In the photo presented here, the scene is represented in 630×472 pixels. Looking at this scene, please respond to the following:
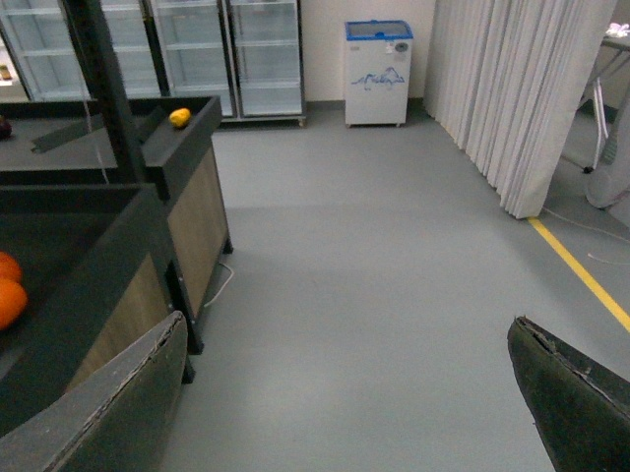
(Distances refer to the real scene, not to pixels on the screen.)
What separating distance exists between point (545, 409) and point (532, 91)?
6.990 feet

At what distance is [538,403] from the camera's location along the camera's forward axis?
88 mm

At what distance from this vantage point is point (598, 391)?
0.237ft

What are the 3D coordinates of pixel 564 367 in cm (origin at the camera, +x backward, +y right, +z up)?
(-8.0, 5.1, -2.6)

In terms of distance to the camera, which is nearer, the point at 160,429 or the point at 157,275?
the point at 160,429

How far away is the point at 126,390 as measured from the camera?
0.236ft

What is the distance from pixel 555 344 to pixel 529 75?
87.89 inches

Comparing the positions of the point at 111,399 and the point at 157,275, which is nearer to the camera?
the point at 111,399

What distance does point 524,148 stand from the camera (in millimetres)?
1950

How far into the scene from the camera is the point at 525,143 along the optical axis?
76.42 inches

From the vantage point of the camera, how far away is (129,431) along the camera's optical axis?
0.242ft

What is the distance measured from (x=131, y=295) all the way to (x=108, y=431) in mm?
891

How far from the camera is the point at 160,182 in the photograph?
961mm

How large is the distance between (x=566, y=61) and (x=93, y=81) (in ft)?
5.84

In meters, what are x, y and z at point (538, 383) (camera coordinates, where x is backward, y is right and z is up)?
(-0.088, 0.050, -0.032)

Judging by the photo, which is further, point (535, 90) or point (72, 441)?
point (535, 90)

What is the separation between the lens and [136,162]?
0.93m
